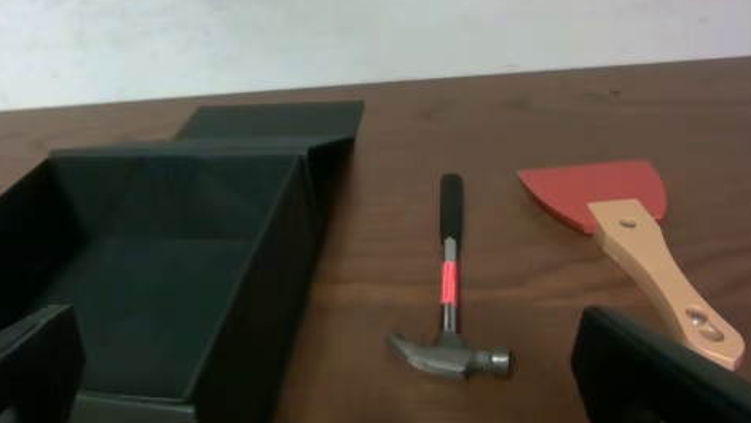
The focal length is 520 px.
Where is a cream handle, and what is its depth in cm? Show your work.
Position in the image: (627, 233)
Opposite edges: (602, 202), (736, 366)
Span in the image = √((736 - 602)² + (366 - 202)²) = 212 px
Real span ≈ 12.5 cm
Distance from the camera = focal length × real span / span in the image = 520 × 12.5 / 212 = 30.7 cm
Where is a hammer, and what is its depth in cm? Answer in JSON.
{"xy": [447, 359], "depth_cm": 26.9}
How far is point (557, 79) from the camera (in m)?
0.56
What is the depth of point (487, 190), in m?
0.40
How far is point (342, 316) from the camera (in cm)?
31.6
